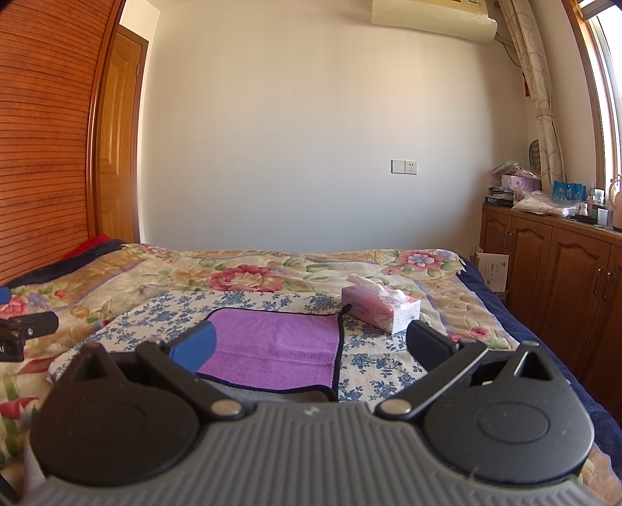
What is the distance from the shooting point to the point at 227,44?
1.557 metres

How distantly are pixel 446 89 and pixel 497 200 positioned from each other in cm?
79.6

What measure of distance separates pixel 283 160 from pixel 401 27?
1268 mm

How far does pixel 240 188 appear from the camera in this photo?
1.805m

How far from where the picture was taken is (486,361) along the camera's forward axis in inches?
2.92

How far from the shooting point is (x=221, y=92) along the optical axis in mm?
1651

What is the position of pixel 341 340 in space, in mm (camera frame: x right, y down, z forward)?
(50, 148, 485)

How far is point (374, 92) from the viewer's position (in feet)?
5.174

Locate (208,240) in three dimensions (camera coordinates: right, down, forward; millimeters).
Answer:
(-718, -100, 1911)

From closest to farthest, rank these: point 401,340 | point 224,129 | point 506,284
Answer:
point 401,340 < point 506,284 < point 224,129

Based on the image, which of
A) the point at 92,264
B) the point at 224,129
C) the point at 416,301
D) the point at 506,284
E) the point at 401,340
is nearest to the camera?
the point at 401,340

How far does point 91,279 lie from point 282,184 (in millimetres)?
1295

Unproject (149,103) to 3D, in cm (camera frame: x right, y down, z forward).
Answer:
(-122.7, -114.0, 169.9)

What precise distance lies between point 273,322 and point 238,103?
1631mm

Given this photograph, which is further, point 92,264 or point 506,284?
point 506,284

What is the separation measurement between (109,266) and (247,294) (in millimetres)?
545

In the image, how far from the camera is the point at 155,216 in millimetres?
1909

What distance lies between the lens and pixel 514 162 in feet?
4.443

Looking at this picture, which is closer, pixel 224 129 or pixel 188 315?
pixel 188 315

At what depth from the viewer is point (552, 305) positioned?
91.9 centimetres

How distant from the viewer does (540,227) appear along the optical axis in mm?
1035

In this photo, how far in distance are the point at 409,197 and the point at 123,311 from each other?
64.19 inches

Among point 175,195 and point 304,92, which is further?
point 175,195
